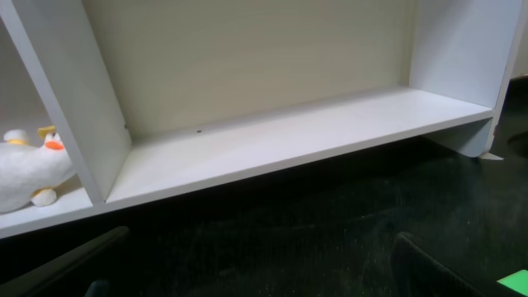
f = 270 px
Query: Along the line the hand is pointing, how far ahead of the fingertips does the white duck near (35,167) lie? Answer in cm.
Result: 15.1 cm ahead.
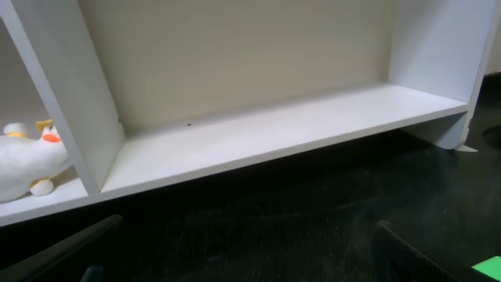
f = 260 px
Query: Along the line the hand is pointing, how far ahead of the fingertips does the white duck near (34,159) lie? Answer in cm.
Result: 15.1 cm ahead.
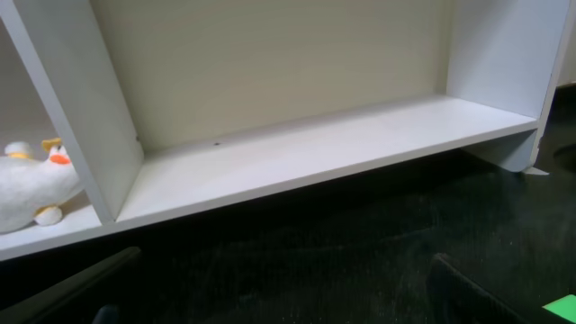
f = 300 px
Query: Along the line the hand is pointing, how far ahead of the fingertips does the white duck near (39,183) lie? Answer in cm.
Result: 15.1 cm ahead.
